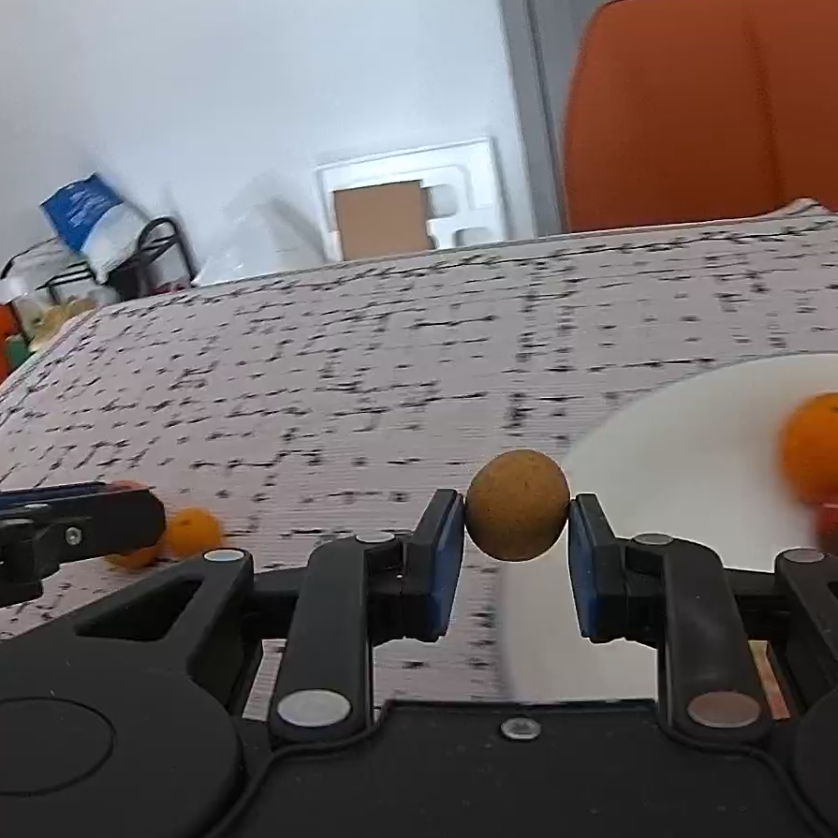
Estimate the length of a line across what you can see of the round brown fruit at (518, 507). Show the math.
True size ≈ 2.2 cm
Endpoints: (518, 449), (518, 561)
Size in pixels = 561 - 449 = 112 px
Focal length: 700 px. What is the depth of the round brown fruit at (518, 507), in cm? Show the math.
Distance = focal length · true size / size in pixels = 700 · 2.2 / 112 = 13.8 cm
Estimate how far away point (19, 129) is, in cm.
169.5
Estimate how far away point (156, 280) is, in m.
1.782
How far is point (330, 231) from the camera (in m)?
1.744
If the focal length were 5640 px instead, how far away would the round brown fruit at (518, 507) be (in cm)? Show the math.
Distance = focal length · true size / size in pixels = 5640 · 2.2 / 112 = 110.8 cm
